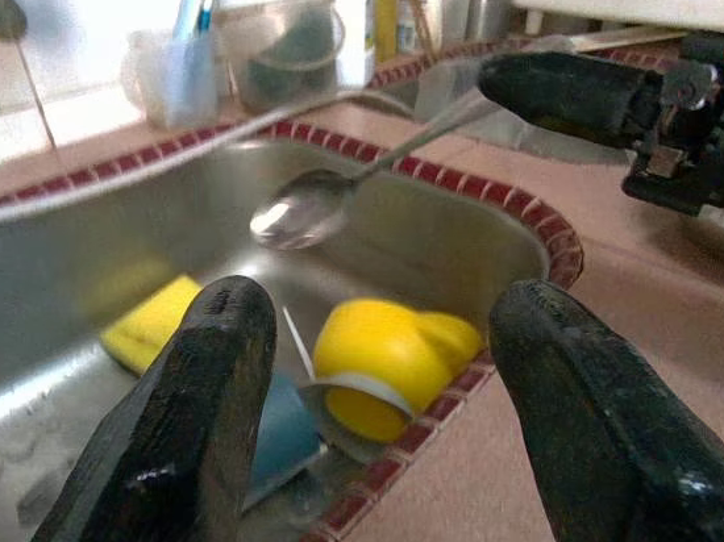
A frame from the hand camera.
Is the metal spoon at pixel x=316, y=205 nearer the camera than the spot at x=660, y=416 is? No.
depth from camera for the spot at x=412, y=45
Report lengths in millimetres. 691 millimetres, roughly.
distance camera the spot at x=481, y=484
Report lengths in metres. Roughly 0.183 metres.
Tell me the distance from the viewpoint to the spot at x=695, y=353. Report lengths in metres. Close to 0.237 metres.
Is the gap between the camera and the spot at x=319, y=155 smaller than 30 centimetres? No.
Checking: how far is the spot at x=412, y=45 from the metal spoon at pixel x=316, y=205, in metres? About 0.466 metres.
